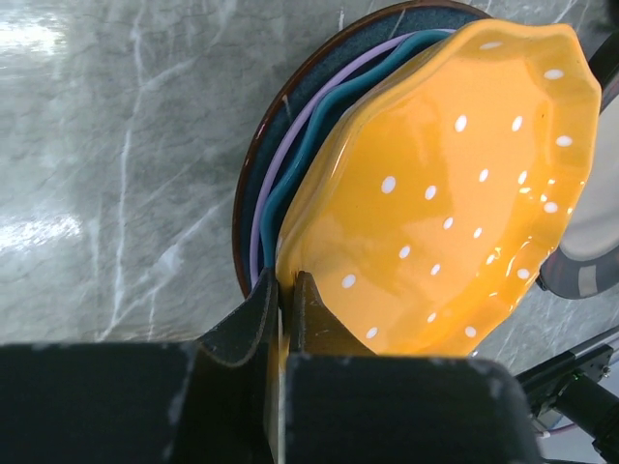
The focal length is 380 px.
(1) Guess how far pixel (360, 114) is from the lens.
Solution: About 13.0 cm
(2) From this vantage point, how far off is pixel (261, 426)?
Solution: About 6.4 cm
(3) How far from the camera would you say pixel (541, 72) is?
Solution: About 16.8 cm
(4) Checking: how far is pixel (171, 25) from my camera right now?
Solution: About 17.8 cm
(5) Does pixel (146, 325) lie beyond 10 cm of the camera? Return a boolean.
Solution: True
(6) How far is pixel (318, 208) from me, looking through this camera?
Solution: About 13.0 cm
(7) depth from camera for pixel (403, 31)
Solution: About 16.6 cm
